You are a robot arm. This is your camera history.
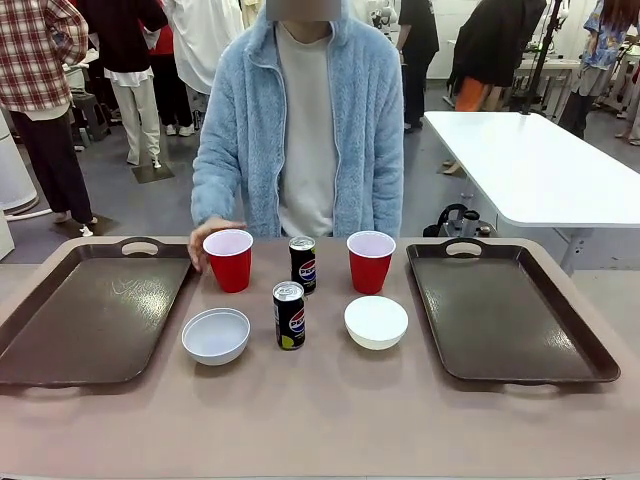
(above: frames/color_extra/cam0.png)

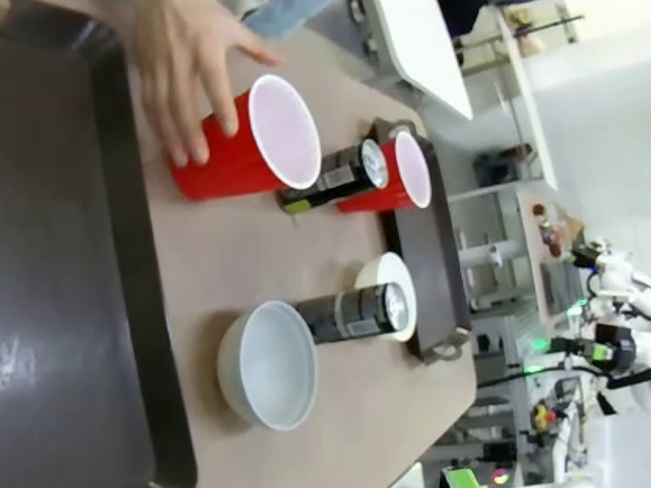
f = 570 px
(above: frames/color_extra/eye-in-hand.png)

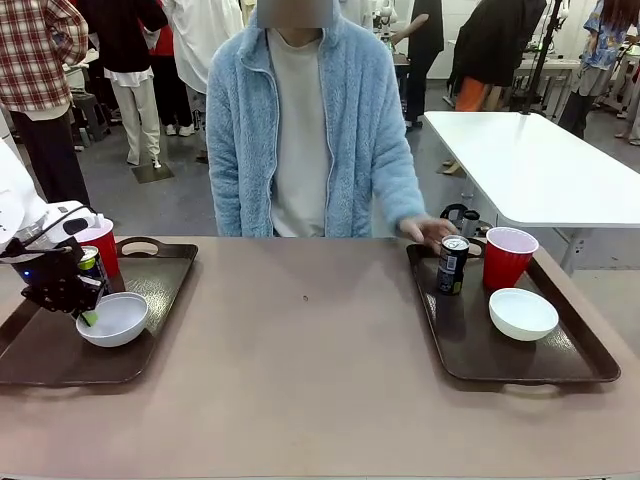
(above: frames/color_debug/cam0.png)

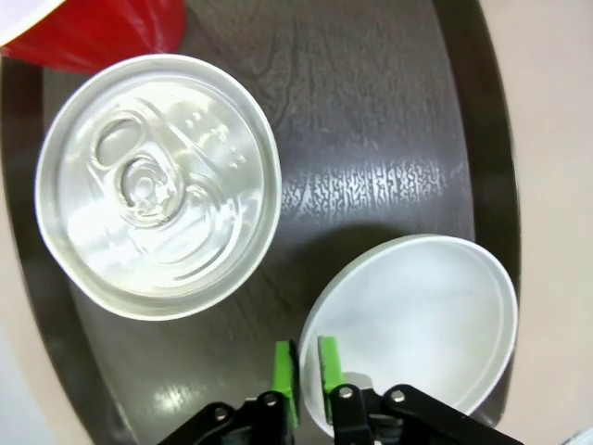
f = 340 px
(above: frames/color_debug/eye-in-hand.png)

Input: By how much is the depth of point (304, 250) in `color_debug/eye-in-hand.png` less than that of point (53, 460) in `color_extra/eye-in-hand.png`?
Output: 14.9 centimeters
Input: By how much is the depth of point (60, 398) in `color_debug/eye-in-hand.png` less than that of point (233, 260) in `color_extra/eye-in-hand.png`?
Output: 35.7 centimeters
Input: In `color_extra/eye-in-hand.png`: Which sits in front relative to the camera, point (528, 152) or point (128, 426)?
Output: point (128, 426)
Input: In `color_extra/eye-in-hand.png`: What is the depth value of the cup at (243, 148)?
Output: 42.9 centimeters
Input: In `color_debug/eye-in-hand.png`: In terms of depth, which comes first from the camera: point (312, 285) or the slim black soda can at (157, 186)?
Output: the slim black soda can at (157, 186)
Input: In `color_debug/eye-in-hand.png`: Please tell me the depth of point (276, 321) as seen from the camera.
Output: 17.7 centimeters
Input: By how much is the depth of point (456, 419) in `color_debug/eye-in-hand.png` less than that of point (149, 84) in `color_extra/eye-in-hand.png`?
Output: 33.6 centimeters
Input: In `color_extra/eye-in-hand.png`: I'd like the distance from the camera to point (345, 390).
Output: 64.0 centimeters
